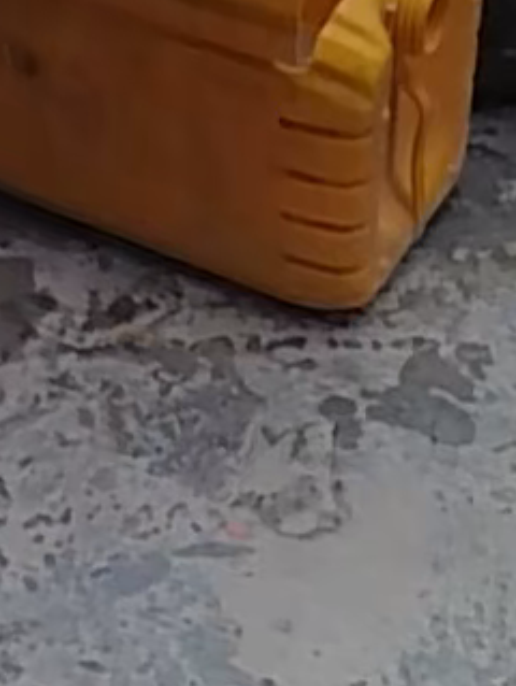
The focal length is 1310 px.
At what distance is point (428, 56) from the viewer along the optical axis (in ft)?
3.033

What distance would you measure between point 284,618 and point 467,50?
43.8 centimetres

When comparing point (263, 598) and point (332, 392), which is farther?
point (332, 392)

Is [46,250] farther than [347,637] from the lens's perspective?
Yes

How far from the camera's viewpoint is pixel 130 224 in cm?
104.0

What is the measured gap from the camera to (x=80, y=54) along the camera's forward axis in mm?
909

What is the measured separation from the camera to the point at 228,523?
88.7 centimetres

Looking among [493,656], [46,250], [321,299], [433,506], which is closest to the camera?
[493,656]

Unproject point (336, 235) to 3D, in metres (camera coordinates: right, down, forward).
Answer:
(0.056, -0.076, 0.931)

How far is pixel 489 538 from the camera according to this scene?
2.850 ft

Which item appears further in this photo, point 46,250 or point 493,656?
point 46,250

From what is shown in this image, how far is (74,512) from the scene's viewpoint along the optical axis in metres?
0.890

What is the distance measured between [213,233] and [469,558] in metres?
0.310

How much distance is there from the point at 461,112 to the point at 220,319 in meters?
0.244

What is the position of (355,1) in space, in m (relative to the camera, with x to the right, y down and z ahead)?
(0.062, -0.216, 0.838)

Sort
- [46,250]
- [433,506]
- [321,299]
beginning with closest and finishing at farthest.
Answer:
[433,506] → [321,299] → [46,250]

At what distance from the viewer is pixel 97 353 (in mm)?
996

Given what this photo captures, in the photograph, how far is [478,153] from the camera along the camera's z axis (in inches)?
47.03

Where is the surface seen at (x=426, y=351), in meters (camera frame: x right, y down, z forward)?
(0.129, 0.007, 0.997)

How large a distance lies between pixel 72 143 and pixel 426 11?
11.10 inches

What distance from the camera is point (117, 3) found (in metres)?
0.864

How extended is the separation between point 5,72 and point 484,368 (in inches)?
16.56

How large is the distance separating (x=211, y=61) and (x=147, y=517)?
30.8 centimetres
